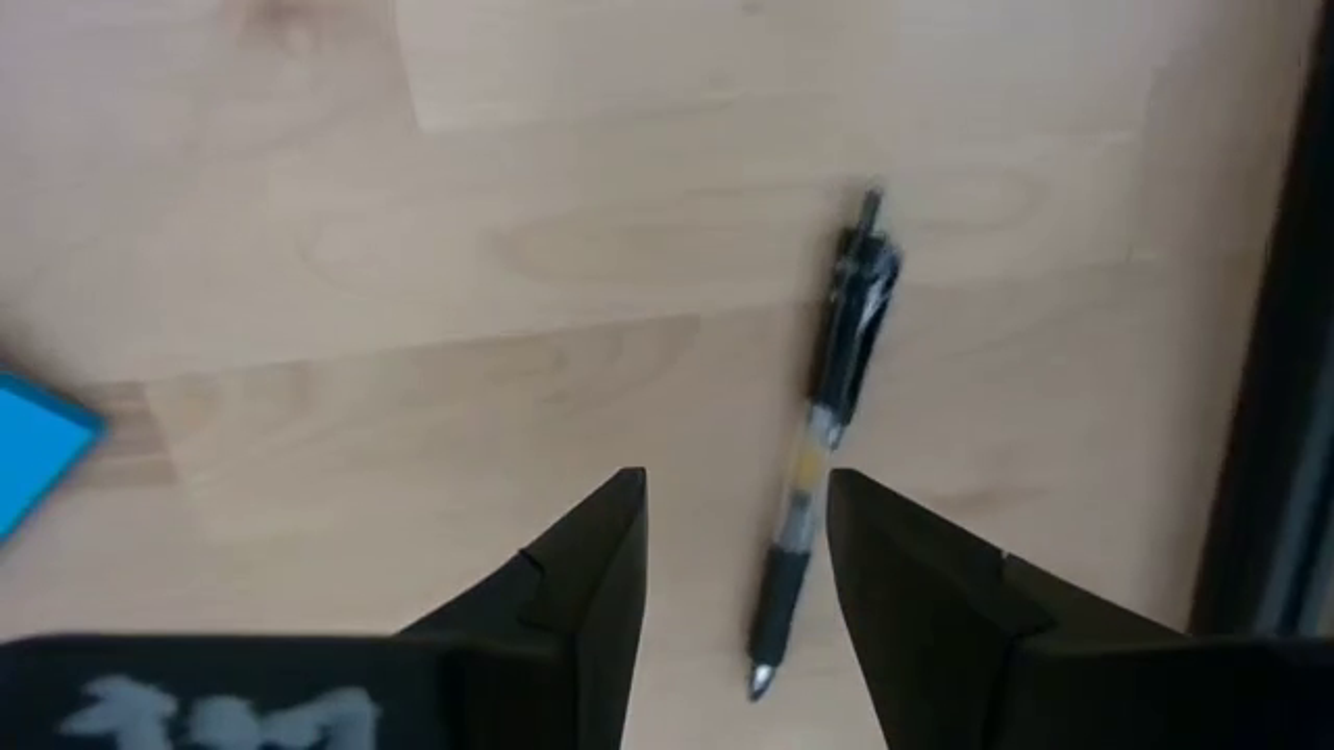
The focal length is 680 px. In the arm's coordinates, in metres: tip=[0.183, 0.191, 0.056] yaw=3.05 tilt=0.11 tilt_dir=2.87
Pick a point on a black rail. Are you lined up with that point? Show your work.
Black rail: pixel (1272, 417)
Where the gripper would land: (684, 359)
Offset right in the picture: about 0.152 m
Offset up in the picture: about -0.016 m
Picture right, in the arm's axes = (cos(yaw), sin(yaw)) = (cos(3.05), sin(3.05)) = (-0.996, 0.091)
Picture up, in the arm's axes = (-sin(yaw), cos(yaw)) = (-0.091, -0.996)
Move = offset right * picture right + offset up * picture up = 0.152 * (-0.996, 0.091) + (-0.016) * (-0.091, -0.996) = (-0.150, 0.030) m
New position = tip + move = (0.183, 0.191) + (-0.150, 0.030) = (0.033, 0.221) m
Length of the move = sqrt((-0.150)^2 + 0.030^2) = 0.153 m
Lined up (within 0.02 m)? 0.153 >= 0.02, so no
